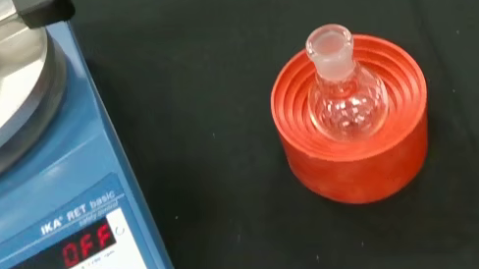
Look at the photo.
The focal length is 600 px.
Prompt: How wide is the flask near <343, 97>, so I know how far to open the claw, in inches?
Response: ~1.6 in.

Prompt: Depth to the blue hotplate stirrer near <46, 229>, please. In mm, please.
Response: ~332 mm.

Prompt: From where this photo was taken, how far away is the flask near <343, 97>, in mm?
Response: ~348 mm.

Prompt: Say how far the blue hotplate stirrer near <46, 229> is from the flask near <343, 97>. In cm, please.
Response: ~18.0 cm.

